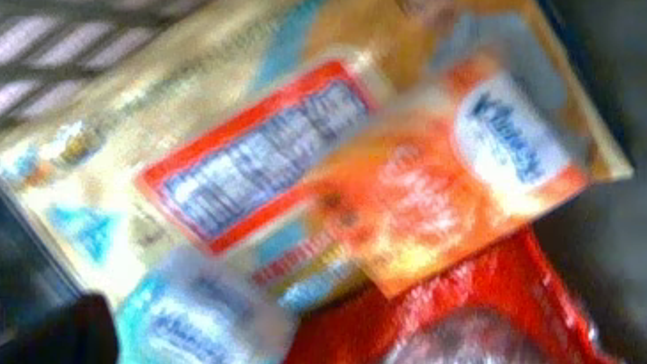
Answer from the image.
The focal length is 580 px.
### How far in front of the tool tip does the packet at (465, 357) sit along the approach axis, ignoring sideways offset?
0.062 m

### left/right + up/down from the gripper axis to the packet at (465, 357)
right: 0.022 m, down: 0.080 m

